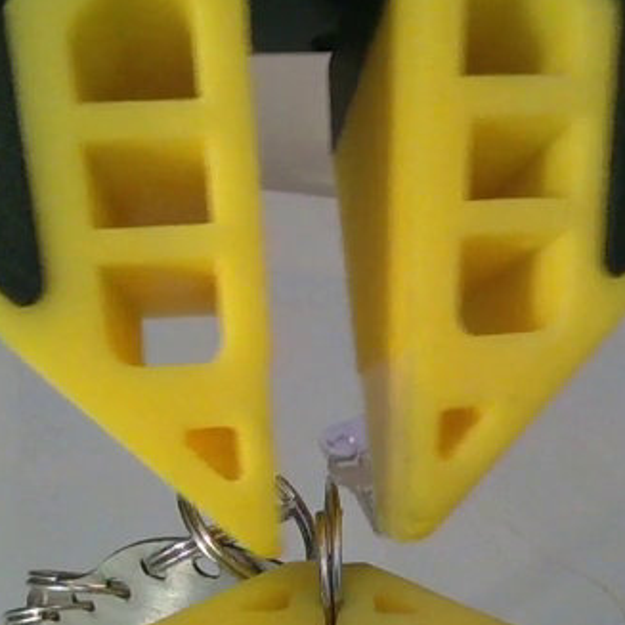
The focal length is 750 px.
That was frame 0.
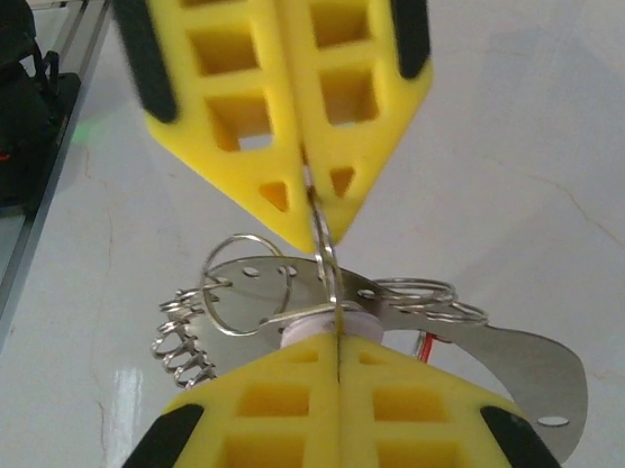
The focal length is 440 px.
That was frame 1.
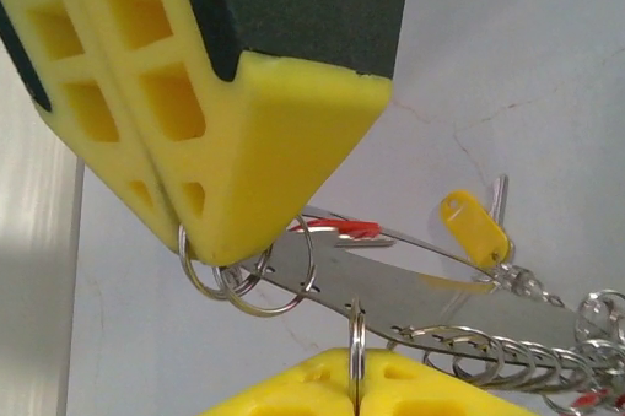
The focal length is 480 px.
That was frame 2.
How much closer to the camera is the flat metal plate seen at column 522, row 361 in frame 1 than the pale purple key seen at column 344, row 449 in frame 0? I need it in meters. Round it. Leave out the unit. 0.27
